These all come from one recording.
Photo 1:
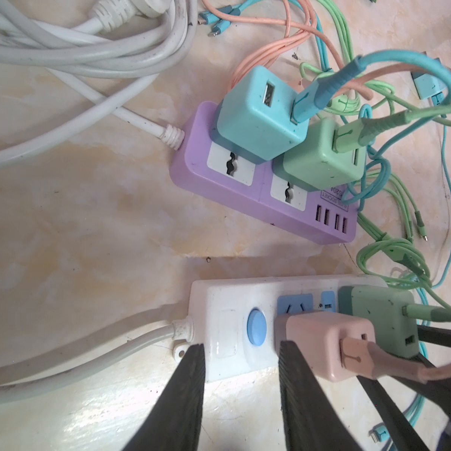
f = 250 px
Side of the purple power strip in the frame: right.
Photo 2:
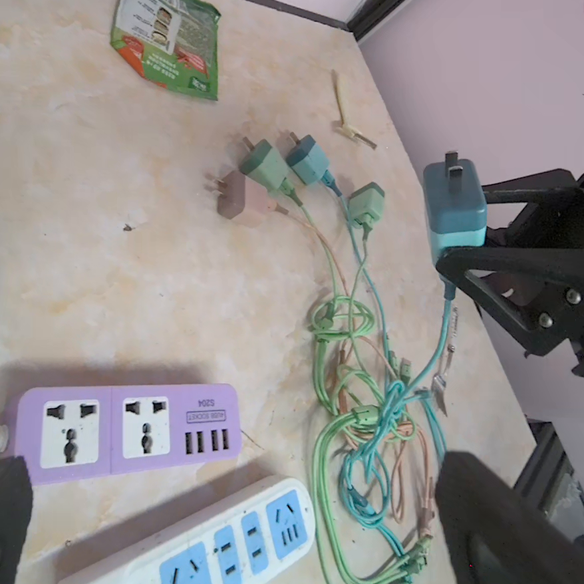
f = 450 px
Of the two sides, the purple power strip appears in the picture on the left.
